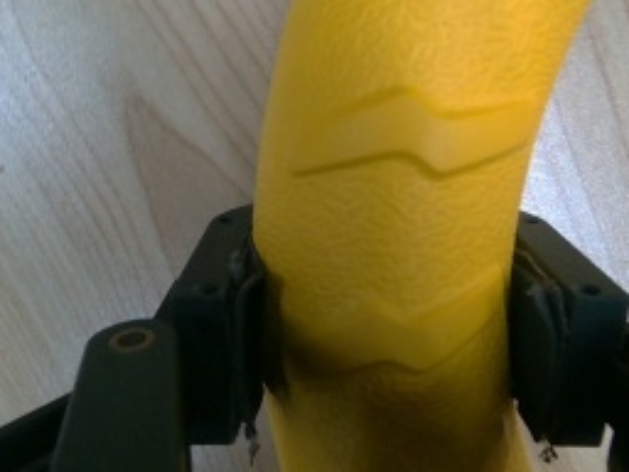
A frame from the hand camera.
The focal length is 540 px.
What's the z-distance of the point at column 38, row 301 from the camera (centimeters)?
11.4
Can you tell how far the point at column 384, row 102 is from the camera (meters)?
0.061
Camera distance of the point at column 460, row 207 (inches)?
2.5
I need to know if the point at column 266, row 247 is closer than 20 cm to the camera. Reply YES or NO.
YES
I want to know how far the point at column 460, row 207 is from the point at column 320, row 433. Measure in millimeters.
38
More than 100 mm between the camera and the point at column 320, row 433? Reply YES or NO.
NO
